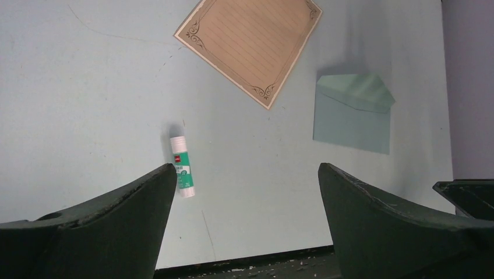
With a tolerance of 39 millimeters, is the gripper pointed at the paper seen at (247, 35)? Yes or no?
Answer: No.
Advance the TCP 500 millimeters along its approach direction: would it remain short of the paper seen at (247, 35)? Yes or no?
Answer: No.
